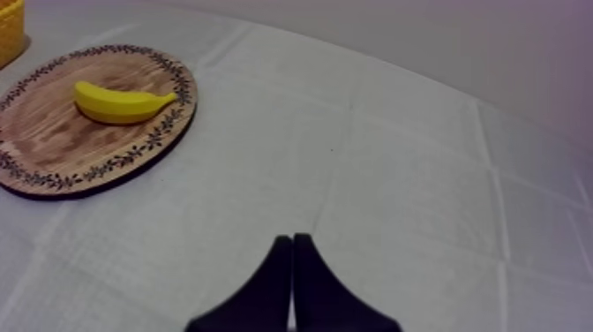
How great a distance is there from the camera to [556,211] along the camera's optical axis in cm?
41.8

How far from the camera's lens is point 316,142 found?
1.324 feet

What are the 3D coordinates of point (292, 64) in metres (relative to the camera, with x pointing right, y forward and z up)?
(-0.022, 0.522, 0.161)

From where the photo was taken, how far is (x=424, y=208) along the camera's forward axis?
0.370 meters

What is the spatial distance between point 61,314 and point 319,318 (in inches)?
9.87

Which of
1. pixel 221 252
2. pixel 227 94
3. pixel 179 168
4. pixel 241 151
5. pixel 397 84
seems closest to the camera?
pixel 221 252

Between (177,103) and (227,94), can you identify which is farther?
(227,94)

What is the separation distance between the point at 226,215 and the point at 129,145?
132 mm

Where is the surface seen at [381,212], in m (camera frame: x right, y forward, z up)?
(0.079, 0.353, -0.047)

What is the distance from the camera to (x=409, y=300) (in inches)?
11.23

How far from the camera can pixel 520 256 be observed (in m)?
0.345

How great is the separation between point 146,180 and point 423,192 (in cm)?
30.3

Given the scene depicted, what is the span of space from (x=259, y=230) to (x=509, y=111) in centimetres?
56.2

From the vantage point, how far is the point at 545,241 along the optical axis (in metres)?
0.372

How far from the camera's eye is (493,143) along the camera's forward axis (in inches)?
19.72

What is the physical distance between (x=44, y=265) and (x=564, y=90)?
855 millimetres

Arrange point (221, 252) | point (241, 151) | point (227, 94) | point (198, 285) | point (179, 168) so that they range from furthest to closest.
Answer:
point (227, 94) > point (241, 151) > point (179, 168) > point (221, 252) > point (198, 285)

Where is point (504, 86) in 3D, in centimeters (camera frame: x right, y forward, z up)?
(38.5, 57.6, 15.9)

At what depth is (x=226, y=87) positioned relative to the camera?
0.445m

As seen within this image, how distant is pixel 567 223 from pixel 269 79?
0.504 meters

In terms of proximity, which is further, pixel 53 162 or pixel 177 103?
pixel 177 103

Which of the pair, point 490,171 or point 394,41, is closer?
point 490,171

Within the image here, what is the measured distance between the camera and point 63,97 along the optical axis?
1.170ft
